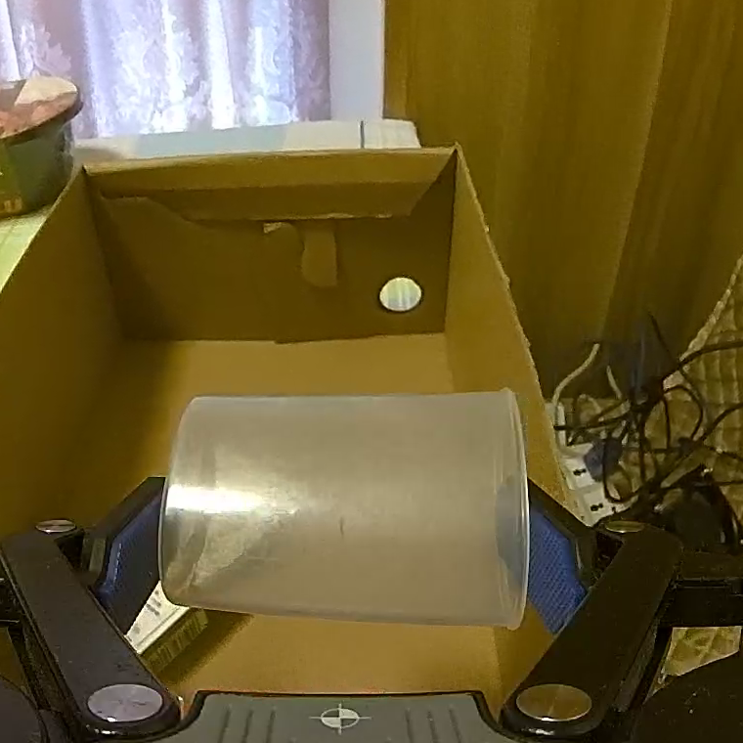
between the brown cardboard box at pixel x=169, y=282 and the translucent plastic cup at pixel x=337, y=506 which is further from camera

The brown cardboard box.

